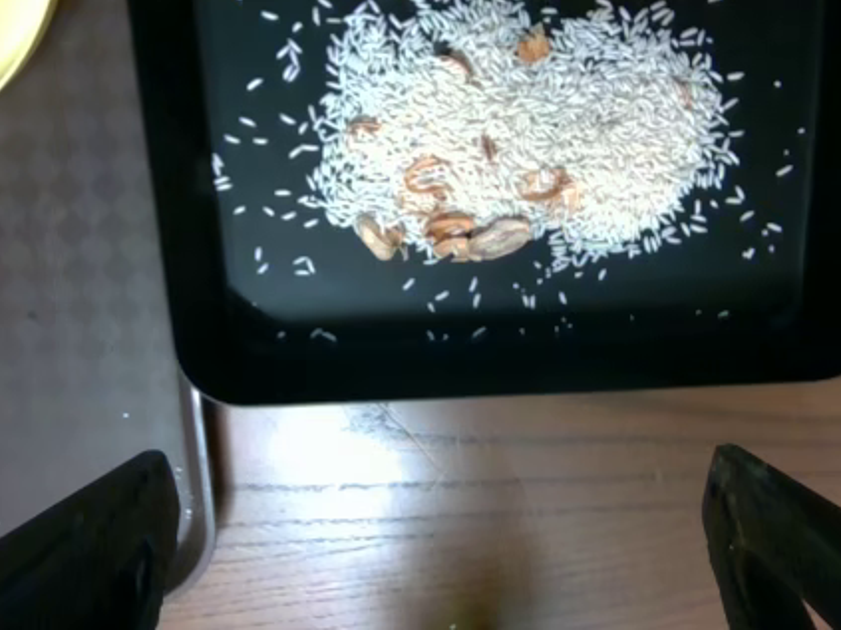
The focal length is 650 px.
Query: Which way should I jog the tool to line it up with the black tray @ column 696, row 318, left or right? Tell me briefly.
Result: Right.
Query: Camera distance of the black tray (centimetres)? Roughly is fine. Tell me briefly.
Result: About 28 cm.
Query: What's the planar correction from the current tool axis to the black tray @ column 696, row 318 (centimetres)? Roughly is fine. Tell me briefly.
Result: Move 12 cm right and 7 cm down.
